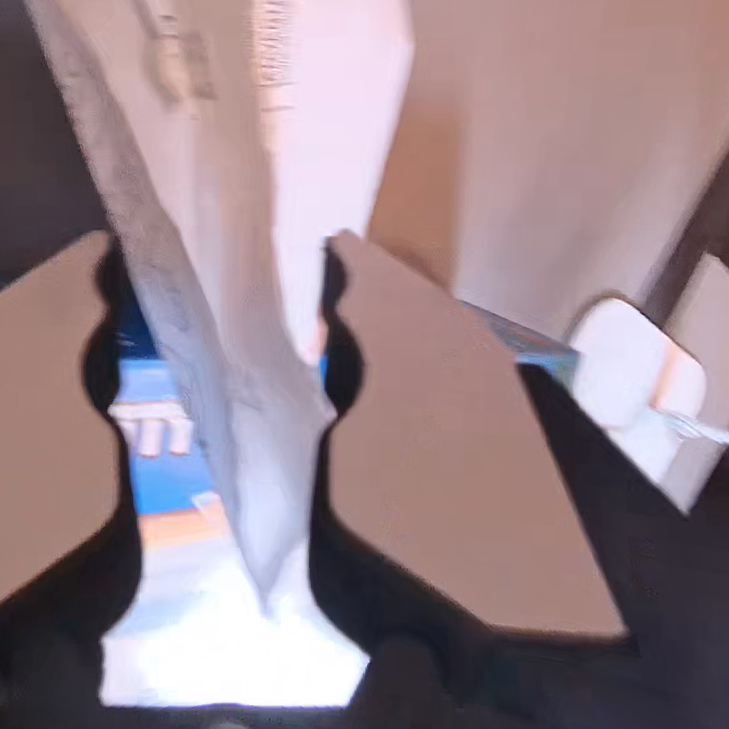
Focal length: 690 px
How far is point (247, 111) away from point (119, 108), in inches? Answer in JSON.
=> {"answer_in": 0.8}
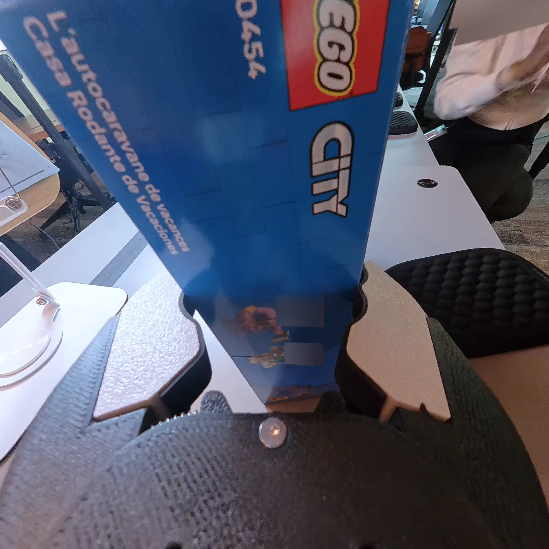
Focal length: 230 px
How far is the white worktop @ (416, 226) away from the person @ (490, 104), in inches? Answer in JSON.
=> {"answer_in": 29.7}
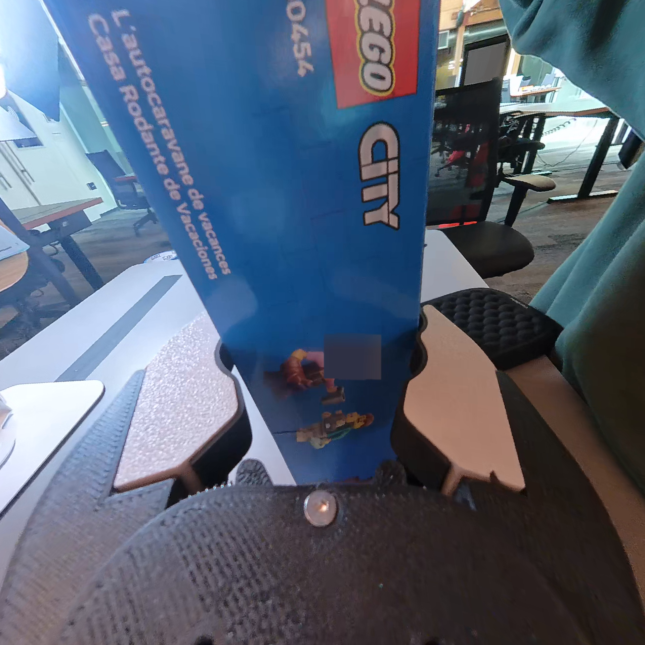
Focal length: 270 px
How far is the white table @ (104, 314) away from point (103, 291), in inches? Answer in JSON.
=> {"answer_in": 5.0}
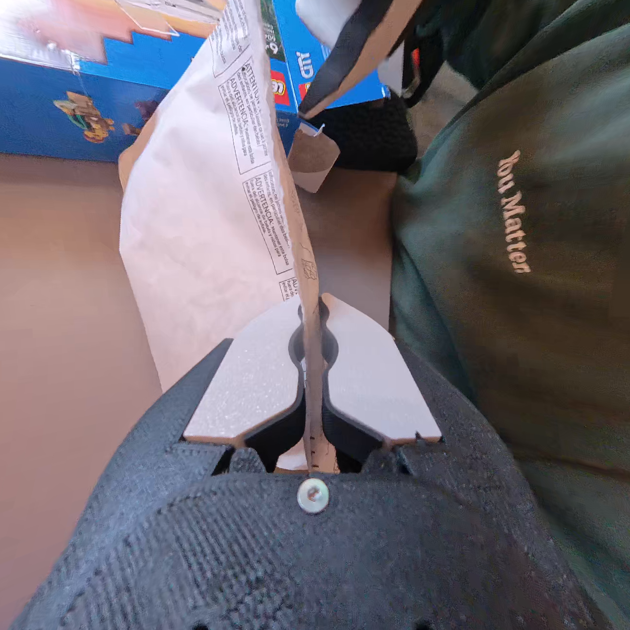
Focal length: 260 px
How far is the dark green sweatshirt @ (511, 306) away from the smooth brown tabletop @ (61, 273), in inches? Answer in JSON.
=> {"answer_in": 14.5}
